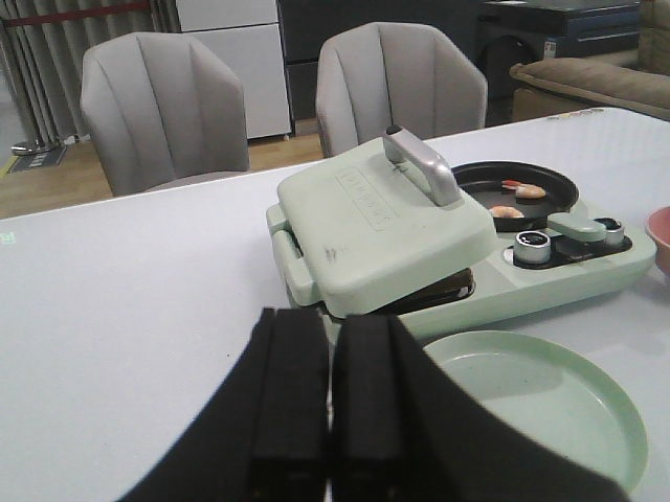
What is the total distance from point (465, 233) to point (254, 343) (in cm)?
36.1

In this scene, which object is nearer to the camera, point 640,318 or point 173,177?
point 640,318

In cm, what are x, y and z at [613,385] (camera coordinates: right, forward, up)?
(21.9, 40.8, -12.4)

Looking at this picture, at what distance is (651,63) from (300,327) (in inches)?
81.21

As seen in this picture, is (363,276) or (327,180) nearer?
(363,276)

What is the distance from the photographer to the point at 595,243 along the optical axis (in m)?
0.52

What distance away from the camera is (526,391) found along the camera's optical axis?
431 mm

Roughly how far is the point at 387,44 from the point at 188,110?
686mm

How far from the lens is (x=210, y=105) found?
1.68 meters

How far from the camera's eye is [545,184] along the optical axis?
64.5 cm

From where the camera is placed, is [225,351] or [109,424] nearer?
[109,424]

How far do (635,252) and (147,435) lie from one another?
0.48 meters

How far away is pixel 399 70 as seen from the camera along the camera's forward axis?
144.7 cm

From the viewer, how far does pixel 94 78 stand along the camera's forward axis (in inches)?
59.36

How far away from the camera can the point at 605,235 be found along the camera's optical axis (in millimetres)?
511

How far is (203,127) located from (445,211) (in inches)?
55.26

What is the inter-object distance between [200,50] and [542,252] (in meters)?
1.46

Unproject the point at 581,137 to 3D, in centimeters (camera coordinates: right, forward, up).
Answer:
(46.0, 96.8, 16.9)

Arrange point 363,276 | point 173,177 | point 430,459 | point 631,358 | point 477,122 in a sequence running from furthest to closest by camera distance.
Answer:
point 173,177
point 477,122
point 631,358
point 363,276
point 430,459

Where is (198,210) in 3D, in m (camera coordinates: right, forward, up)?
(-0.217, 0.812, 0.027)

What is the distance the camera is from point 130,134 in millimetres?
1608

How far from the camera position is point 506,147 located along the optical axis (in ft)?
3.13

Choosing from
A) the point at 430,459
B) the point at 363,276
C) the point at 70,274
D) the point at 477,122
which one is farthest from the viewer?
the point at 477,122
